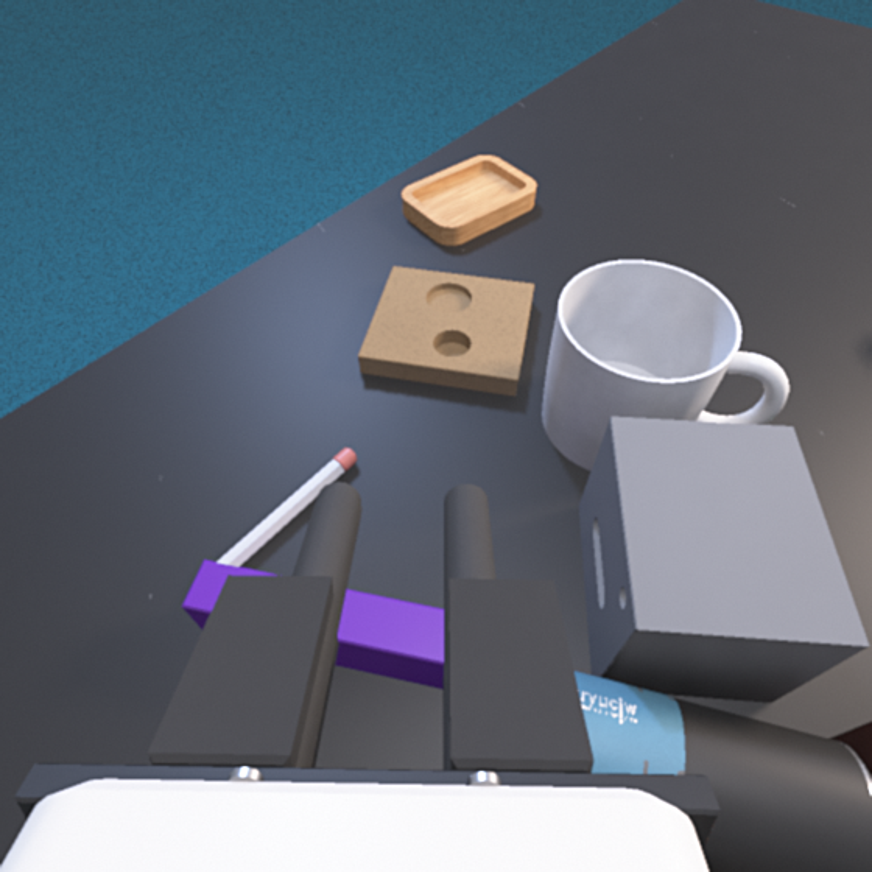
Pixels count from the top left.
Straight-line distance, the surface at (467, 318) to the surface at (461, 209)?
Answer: about 0.128 metres
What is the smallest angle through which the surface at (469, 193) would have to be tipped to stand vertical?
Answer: about 90 degrees
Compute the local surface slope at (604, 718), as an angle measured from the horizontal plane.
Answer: about 15 degrees
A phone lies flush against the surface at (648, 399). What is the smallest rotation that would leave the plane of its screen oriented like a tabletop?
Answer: about 90 degrees
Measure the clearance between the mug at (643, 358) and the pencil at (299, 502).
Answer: about 0.105 metres
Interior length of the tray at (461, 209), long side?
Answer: about 0.079 metres
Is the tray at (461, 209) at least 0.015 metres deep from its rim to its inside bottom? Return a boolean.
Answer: false
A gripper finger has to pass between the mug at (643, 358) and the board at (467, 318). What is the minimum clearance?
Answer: about 0.016 metres
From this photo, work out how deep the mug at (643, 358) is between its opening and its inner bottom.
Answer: about 0.069 metres
